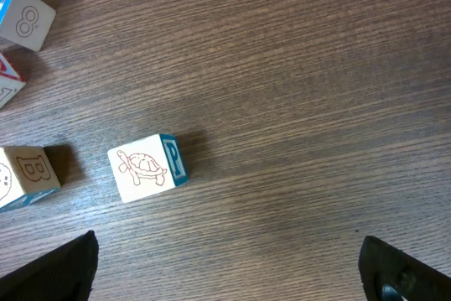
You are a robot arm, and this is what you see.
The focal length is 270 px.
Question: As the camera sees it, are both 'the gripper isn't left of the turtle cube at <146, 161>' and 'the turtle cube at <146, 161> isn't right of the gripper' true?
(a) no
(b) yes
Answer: b

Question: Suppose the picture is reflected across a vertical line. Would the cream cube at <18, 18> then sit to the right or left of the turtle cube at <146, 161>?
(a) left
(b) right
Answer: b

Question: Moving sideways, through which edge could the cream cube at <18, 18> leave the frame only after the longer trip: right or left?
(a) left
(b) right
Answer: b

